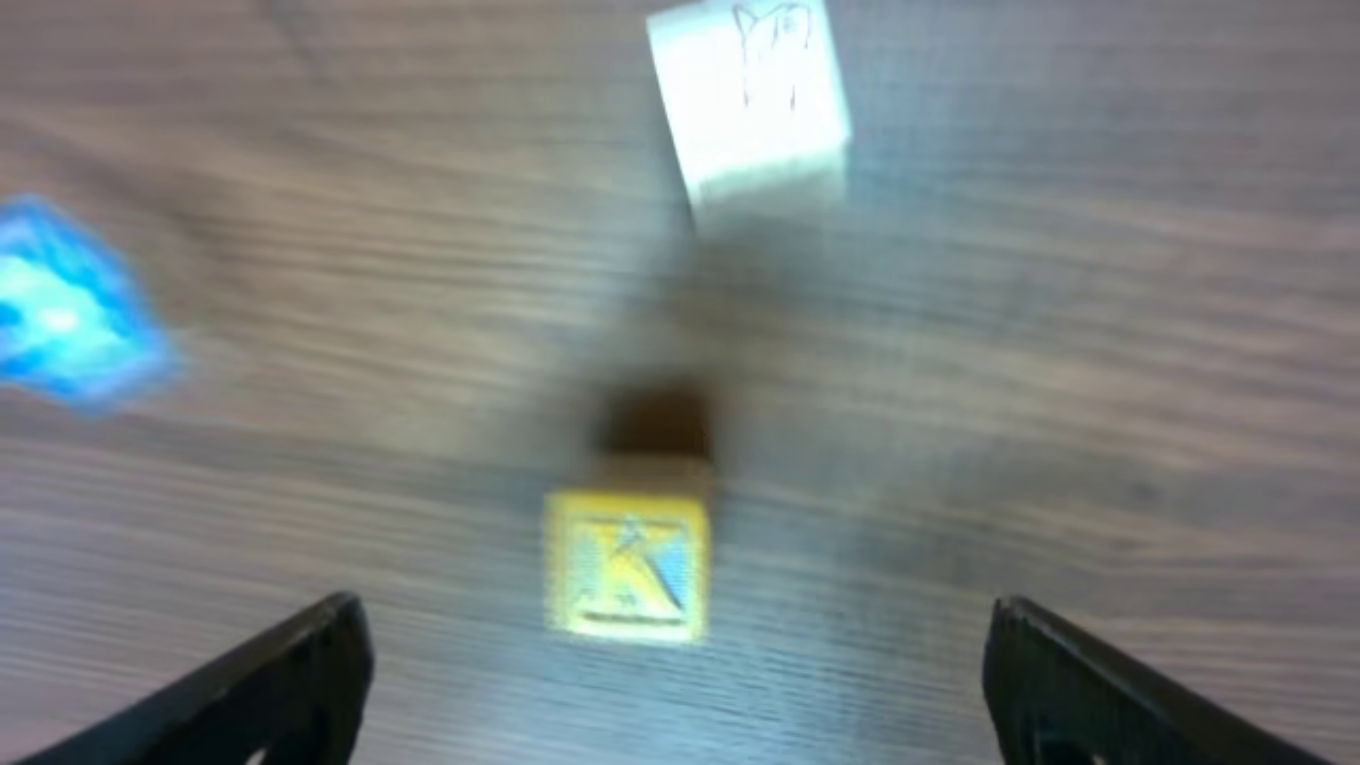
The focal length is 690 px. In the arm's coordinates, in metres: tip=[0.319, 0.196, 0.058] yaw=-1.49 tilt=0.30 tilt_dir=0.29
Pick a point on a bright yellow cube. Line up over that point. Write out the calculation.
Bright yellow cube: pixel (625, 538)
Where the gripper would land: (686, 535)
Error right in the image ≈ -0.012 m
Error up in the image ≈ -0.001 m
Image right, in the arm's axes = (cos(yaw), sin(yaw)) = (cos(-1.49), sin(-1.49)) = (0.081, -0.997)
Image up, in the arm's axes = (-sin(yaw), cos(yaw)) = (0.997, 0.081)
Move = error right × image right + error up × image up = -0.012 × (0.081, -0.997) + (-0.001) × (0.997, 0.081) = (-0.002, 0.012) m
Goal = tip + move = (0.319, 0.196) + (-0.002, 0.012) = (0.317, 0.208) m
Distance to move = √((-0.002)² + 0.012²) = 0.012 m
Lined up already (within 0.02 m)? 0.012 < 0.02, so yes
